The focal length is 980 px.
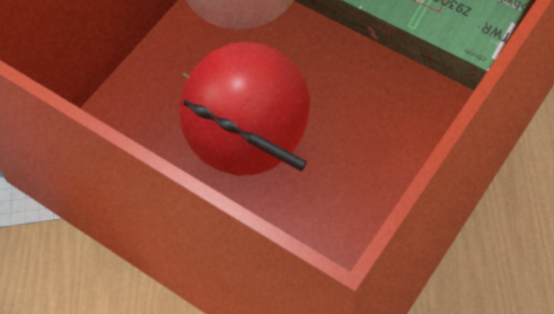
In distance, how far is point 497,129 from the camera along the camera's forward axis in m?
0.53

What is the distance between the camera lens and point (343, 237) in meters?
0.60

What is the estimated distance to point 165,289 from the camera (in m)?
0.59

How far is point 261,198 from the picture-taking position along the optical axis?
24.17 inches

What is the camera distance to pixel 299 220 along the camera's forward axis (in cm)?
60.5

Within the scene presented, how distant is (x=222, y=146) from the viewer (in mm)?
567

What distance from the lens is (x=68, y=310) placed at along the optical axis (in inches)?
23.11

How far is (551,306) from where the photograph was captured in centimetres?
57.7
